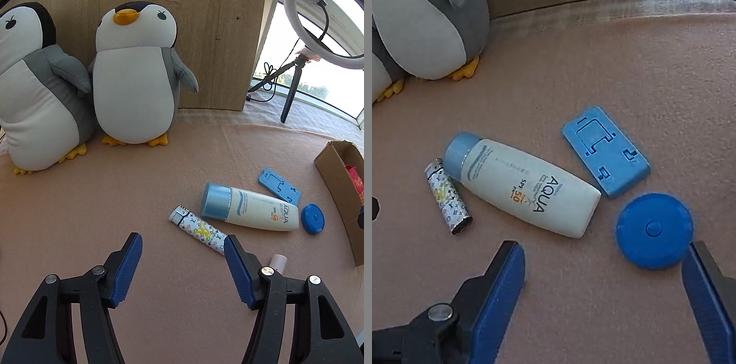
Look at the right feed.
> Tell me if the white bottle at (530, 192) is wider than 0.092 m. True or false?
false
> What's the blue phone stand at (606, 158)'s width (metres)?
0.038
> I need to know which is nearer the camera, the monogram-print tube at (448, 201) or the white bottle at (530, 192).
white bottle
